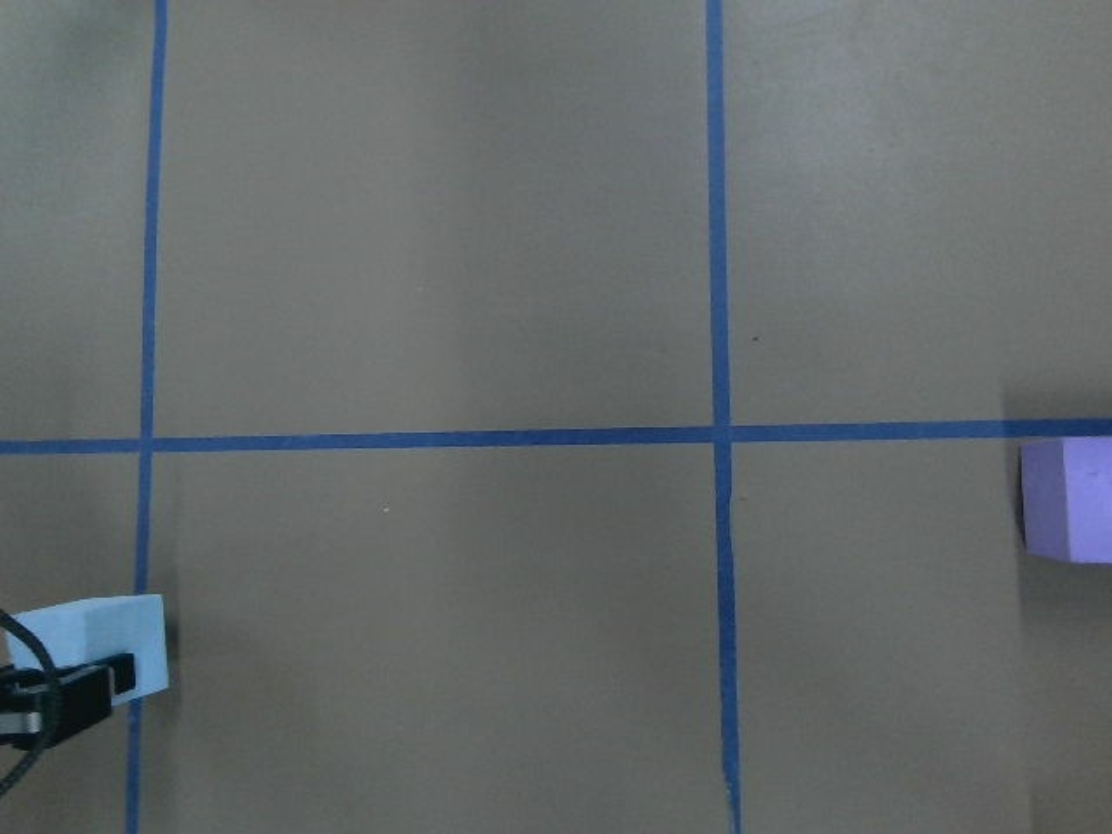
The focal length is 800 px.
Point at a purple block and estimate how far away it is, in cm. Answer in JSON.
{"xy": [1067, 473], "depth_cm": 38.2}
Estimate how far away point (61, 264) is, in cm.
58.9
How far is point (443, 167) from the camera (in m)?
0.53
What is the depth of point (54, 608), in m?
0.47
